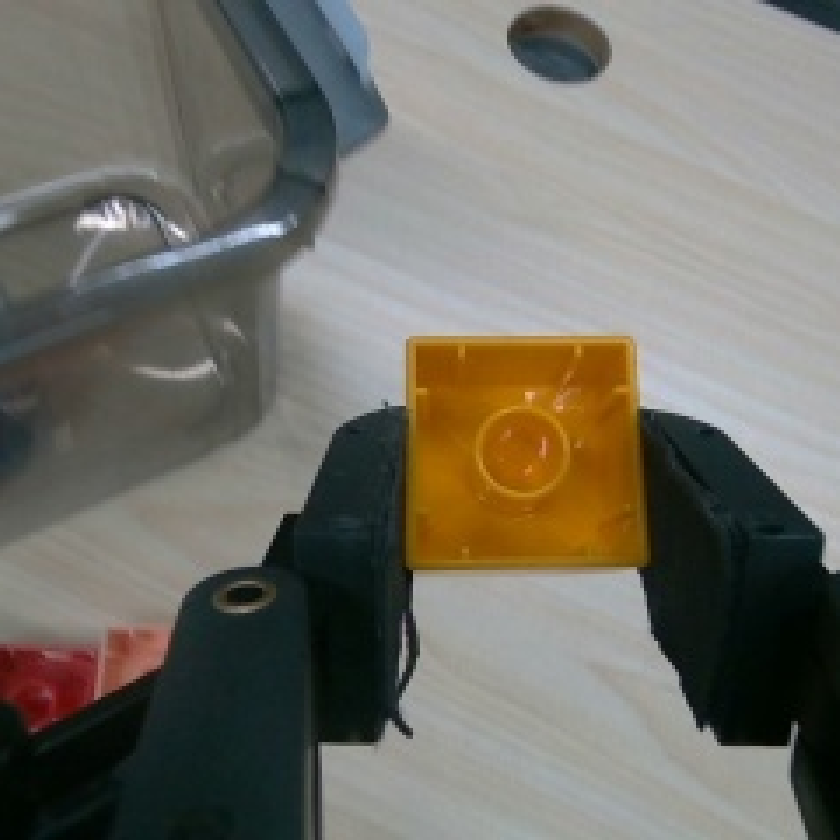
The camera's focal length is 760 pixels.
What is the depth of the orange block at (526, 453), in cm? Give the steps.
Actual size ≈ 3.1 cm
Endpoints: (526, 341), (526, 565)
Apparent size = 565 - 341 = 224 px
Depth = focal length × actual size / apparent size = 760 × 3.1 / 224 = 10.5 cm
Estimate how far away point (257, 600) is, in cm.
7.2
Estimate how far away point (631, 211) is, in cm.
32.3
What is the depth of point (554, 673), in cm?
24.6
